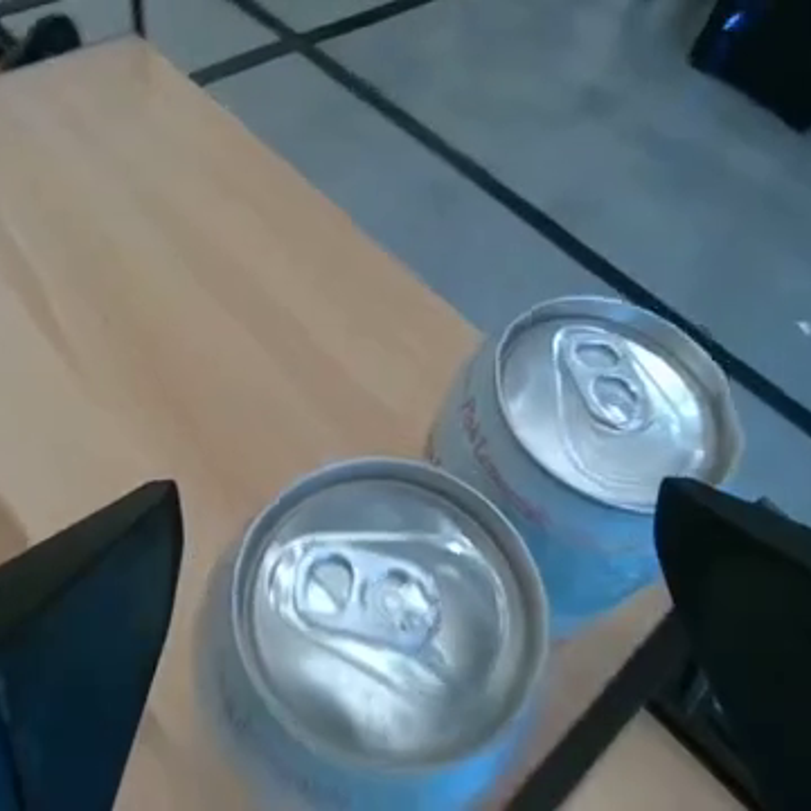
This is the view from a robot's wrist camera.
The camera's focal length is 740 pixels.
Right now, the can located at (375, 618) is 2 cm from the gripper tips.
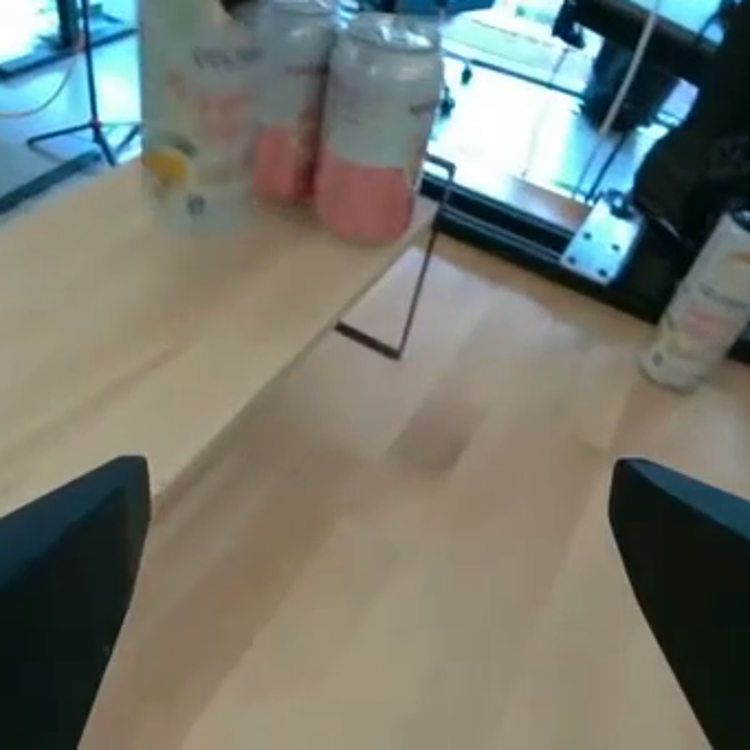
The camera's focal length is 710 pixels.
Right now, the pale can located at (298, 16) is 35 cm from the gripper tips.
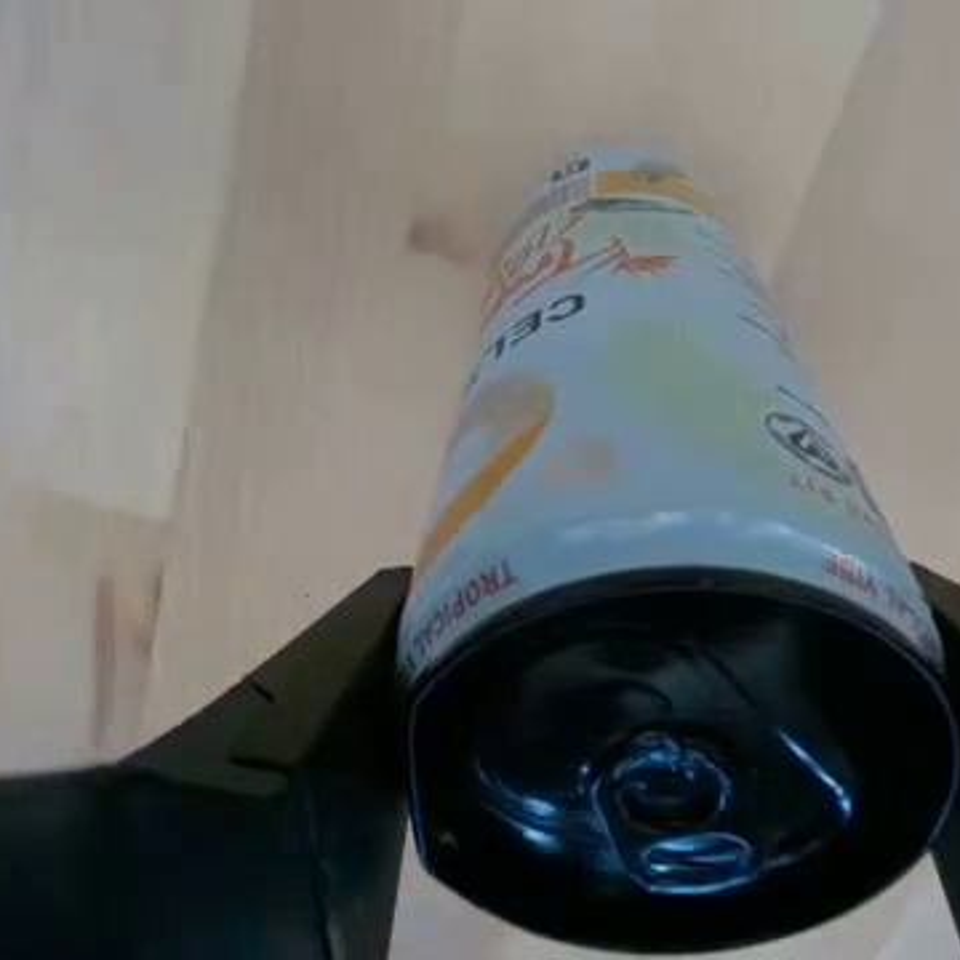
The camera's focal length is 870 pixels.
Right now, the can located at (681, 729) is 3 cm from the gripper tips.
